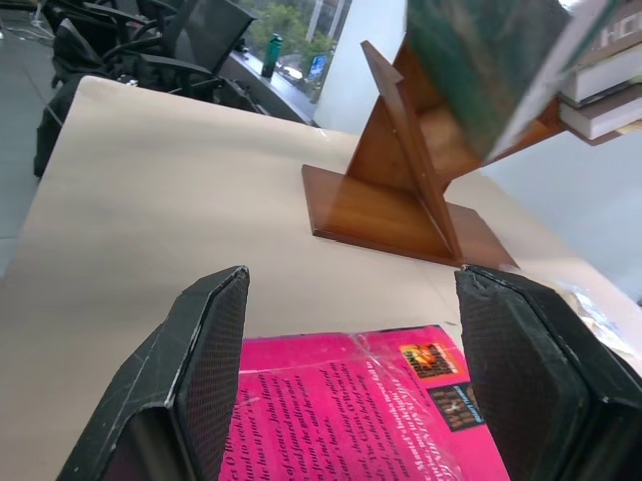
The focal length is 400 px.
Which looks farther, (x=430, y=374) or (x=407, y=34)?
(x=407, y=34)

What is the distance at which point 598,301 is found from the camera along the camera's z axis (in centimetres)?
49.7

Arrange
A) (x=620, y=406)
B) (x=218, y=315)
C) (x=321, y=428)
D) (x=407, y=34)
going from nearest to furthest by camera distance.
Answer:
(x=620, y=406)
(x=218, y=315)
(x=321, y=428)
(x=407, y=34)

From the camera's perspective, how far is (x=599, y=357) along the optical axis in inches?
2.40

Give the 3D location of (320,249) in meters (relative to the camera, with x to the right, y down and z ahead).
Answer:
(0.005, 0.009, 0.391)

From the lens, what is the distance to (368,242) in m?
0.420

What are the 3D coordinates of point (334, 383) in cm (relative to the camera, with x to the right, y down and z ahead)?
(1.1, 8.6, 23.8)

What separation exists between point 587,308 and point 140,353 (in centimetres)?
53.7

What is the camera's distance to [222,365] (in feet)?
0.252

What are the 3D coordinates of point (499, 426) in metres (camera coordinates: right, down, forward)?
(0.036, 0.036, 0.077)

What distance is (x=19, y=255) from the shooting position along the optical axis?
26.6 centimetres

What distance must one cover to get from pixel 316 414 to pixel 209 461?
0.522ft

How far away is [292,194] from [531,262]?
0.333 meters

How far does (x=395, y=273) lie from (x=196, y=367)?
352 mm

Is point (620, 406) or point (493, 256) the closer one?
point (620, 406)

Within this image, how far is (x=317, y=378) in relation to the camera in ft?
0.777

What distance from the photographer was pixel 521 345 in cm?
6.9

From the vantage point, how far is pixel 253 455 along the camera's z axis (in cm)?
18.5

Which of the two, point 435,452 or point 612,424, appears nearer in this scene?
point 612,424

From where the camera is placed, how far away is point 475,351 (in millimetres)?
90

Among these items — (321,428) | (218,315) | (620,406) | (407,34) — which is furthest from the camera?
(407,34)

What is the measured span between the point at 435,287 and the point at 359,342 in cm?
16.1
